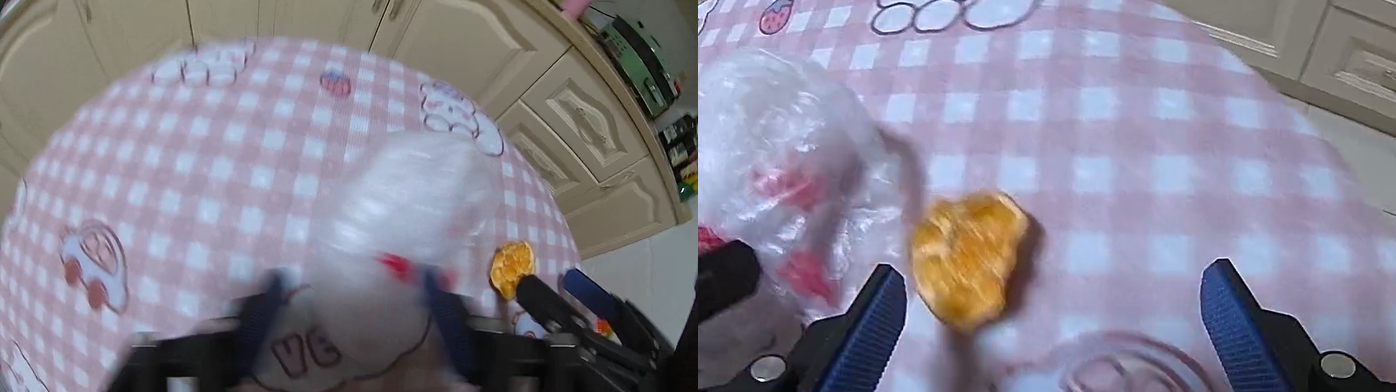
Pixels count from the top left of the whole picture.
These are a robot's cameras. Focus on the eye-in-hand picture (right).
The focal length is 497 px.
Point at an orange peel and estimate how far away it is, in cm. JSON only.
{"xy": [971, 260], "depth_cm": 13.6}
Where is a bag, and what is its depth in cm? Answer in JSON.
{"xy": [762, 160], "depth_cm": 12.9}
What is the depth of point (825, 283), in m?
0.140
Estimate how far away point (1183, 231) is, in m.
0.136
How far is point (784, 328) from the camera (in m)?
0.139
